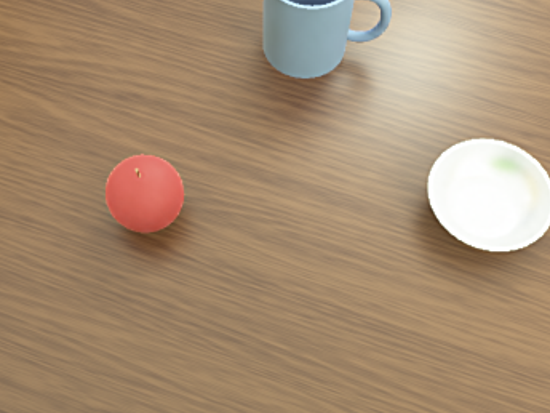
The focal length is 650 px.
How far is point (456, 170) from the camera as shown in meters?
0.598

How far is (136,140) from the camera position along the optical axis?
0.618 metres

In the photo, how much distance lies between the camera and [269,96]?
64.4 centimetres

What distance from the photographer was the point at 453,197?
1.947 ft

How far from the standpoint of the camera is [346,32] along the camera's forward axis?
631 millimetres

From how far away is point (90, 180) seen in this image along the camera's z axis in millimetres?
597

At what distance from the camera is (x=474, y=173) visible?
60.3 centimetres

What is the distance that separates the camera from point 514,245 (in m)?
0.546

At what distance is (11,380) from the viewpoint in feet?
1.678
